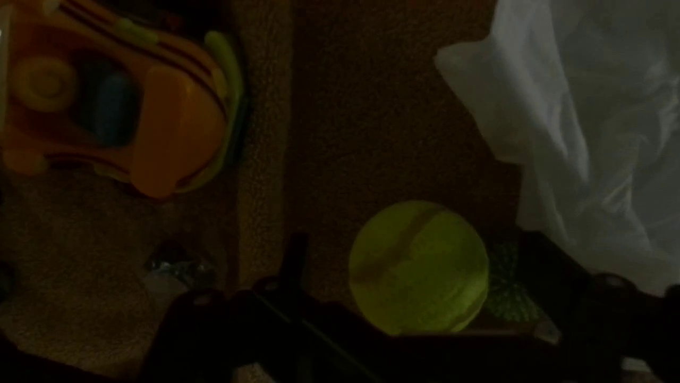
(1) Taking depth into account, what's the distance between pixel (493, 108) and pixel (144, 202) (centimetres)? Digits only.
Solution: 17.8
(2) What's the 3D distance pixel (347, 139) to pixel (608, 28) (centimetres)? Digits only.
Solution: 10.9
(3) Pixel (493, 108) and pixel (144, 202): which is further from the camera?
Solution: pixel (144, 202)
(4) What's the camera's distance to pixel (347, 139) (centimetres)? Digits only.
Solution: 18.7
